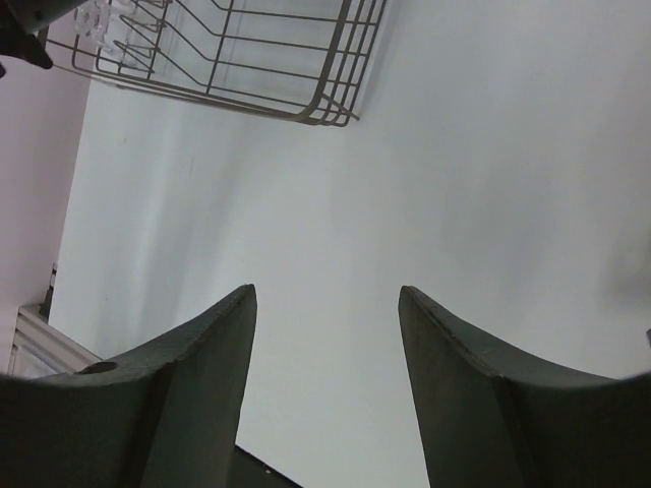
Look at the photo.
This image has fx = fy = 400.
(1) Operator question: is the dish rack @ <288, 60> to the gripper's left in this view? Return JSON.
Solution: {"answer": true}
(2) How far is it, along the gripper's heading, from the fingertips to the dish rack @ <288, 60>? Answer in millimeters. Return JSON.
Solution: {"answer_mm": 362}
